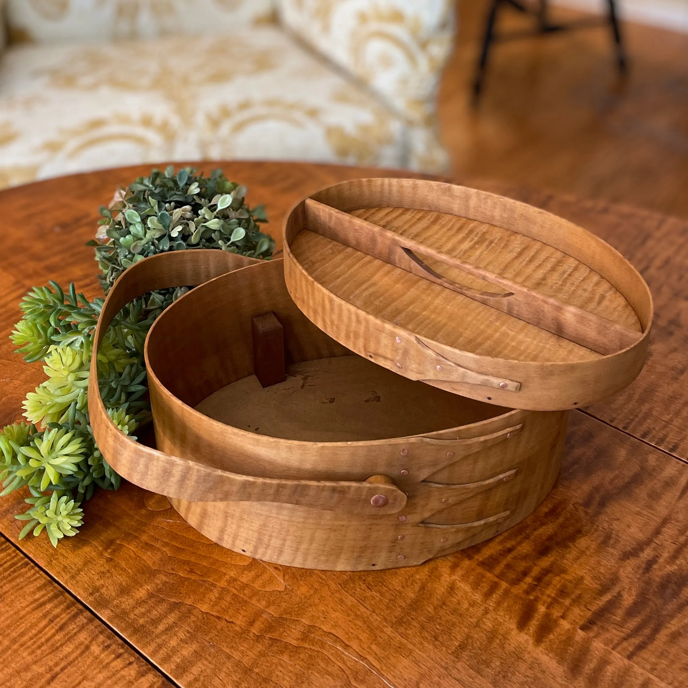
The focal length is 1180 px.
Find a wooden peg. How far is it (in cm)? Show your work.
Position in the image: (268, 349)
Opposite edges: (265, 313), (271, 385)
Span in the image = √((271 − 265)² + (385 − 313)²) = 72 px
Physical span ≈ 5.3 cm
Depth = focal length × physical span / span in the image = 1180 × 5.3 / 72 = 86.9 cm
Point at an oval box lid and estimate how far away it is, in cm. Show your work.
Position in the image: (468, 291)
Opposite edges: (287, 236), (645, 346)
Span in the image = √((645 − 287)² + (346 − 236)²) = 375 px
Physical span ≈ 25.2 cm
Depth = focal length × physical span / span in the image = 1180 × 25.2 / 375 = 79.3 cm
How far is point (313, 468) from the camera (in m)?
0.727
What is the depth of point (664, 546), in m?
0.789
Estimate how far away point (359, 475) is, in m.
0.731
